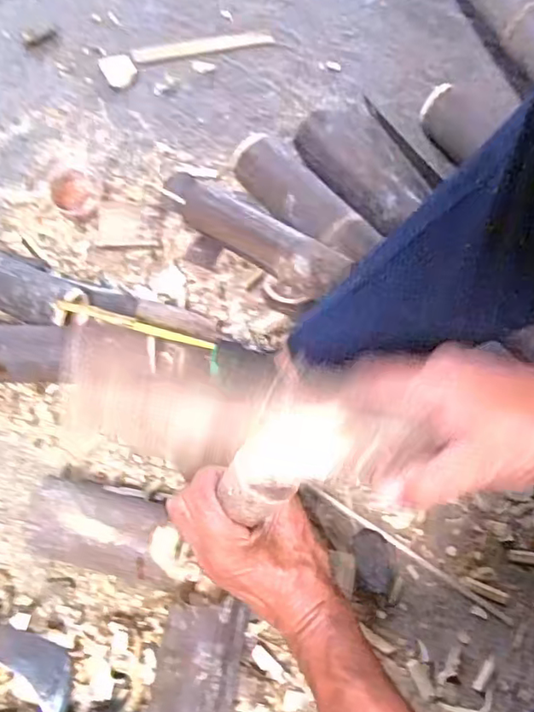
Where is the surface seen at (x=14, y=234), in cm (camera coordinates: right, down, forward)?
(-32.6, -14.9, 76.3)

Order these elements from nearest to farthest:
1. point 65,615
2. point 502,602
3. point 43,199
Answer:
point 65,615 < point 502,602 < point 43,199

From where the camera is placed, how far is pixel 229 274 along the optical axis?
76.9 centimetres

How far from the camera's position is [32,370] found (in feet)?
2.004

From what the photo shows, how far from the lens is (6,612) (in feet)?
1.649

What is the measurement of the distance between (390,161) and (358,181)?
108 millimetres

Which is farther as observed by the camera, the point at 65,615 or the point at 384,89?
the point at 384,89

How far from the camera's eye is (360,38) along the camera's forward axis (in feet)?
3.496

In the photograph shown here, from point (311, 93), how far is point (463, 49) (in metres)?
0.281

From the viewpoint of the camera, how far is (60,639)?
0.489 meters

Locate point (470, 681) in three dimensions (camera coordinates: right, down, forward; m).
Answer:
(0.191, 0.311, 0.531)

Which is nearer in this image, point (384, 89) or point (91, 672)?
point (91, 672)

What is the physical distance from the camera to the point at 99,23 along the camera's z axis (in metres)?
1.003

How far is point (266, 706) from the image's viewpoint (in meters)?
0.495

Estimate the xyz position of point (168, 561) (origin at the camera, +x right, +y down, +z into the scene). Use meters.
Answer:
(-0.090, 0.189, 0.503)

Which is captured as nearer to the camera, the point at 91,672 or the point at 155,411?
the point at 155,411

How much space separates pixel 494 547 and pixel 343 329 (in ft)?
0.971

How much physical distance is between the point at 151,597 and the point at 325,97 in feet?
2.562

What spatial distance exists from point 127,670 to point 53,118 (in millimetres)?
749

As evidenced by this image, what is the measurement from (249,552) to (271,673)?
214 millimetres

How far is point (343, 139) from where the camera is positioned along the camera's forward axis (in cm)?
86.4

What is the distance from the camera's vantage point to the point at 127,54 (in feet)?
3.160

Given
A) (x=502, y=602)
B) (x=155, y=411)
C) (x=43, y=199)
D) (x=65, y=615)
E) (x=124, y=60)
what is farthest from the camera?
(x=124, y=60)
